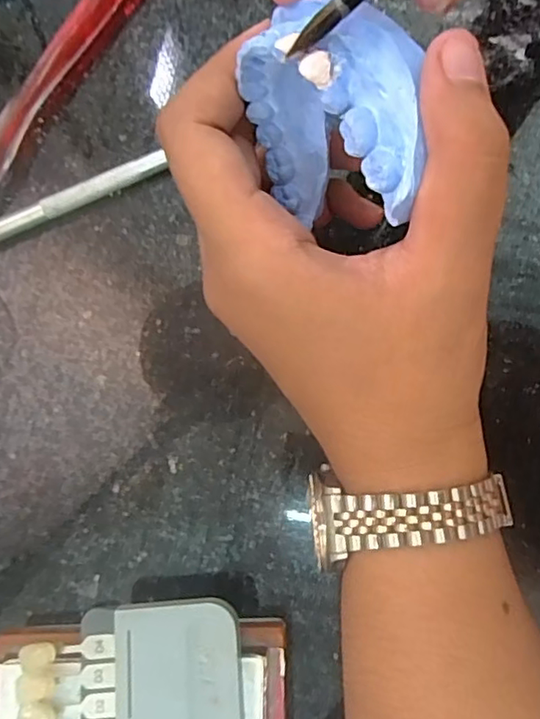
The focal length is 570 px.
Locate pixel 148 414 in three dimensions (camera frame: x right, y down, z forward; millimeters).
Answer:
(-45, 21, 225)

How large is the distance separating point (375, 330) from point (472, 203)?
38 millimetres

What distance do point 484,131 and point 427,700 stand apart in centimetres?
13.6

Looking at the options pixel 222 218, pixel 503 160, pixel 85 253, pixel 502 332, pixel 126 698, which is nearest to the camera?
pixel 503 160

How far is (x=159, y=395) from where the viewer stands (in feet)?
0.74

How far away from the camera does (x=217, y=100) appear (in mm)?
150

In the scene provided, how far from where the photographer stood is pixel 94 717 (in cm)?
18.6

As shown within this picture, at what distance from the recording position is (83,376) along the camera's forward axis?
0.23 meters

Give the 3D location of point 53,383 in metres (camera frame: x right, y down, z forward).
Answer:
(-0.082, 0.009, 0.232)

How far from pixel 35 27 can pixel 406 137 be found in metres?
0.21

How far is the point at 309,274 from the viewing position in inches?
5.51

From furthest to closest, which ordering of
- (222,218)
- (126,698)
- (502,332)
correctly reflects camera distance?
(502,332) > (126,698) > (222,218)

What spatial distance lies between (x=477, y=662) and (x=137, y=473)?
0.13 metres

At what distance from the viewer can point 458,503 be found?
5.88 inches

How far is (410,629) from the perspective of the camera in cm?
14.6

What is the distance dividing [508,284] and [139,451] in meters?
0.16

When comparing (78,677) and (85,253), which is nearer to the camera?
(78,677)

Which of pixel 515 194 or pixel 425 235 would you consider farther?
pixel 515 194

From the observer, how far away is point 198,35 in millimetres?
250

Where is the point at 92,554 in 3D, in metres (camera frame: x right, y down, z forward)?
(-0.063, 0.071, 0.219)

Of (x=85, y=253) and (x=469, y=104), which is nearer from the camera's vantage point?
(x=469, y=104)

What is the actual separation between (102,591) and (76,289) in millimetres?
115

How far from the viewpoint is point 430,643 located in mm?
144
